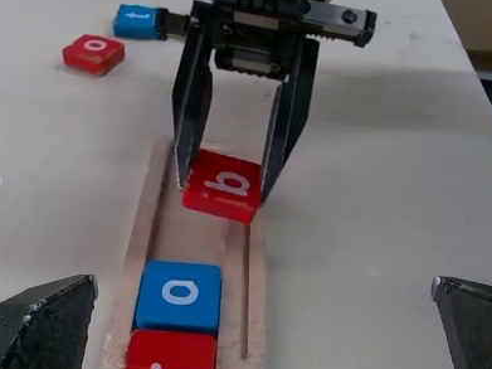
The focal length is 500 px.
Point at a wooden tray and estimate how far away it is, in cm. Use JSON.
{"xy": [171, 231], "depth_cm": 22.3}
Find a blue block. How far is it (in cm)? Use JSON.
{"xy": [179, 294], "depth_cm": 19.4}
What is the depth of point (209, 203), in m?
0.20
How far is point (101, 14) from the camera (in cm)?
37.3
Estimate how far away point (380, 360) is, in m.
0.19
